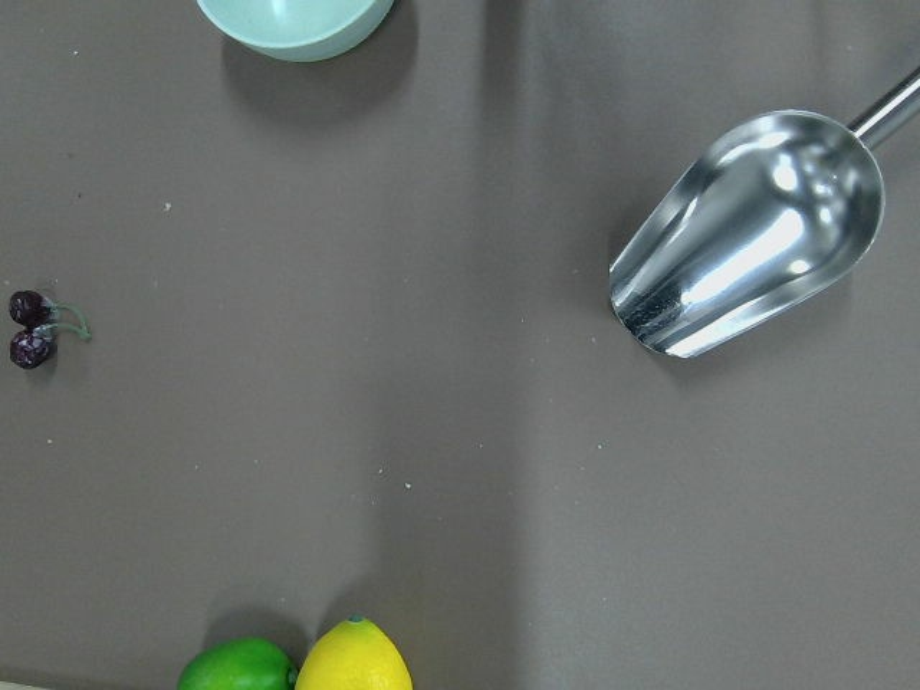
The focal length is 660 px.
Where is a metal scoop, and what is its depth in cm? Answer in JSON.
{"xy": [774, 214], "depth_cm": 36.1}
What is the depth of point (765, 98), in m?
0.39
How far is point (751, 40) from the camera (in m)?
0.39
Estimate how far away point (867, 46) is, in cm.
38.2
